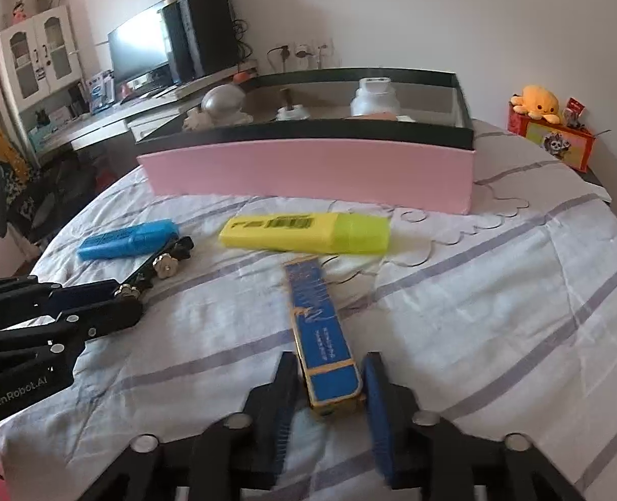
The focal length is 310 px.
Relative to the camera, the box @ (310, 172) sits at a depth of 8.3 inches.
The difference in camera distance, the surface at (257, 59) minus the surface at (434, 428), is 46.3 inches.
The depth of the blue case @ (322, 329) is 4.7 inches.
